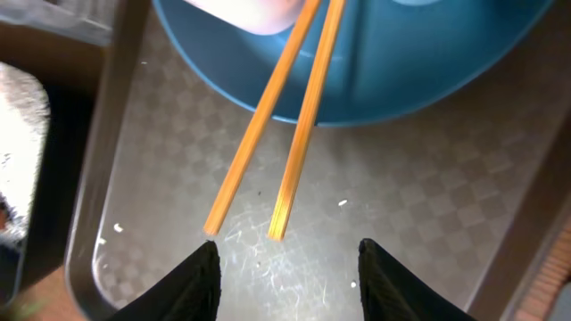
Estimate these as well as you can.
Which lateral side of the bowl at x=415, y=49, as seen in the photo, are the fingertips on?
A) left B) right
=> A
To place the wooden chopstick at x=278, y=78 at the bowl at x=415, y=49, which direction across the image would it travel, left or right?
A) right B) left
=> A
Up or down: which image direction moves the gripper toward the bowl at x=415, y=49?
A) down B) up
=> B
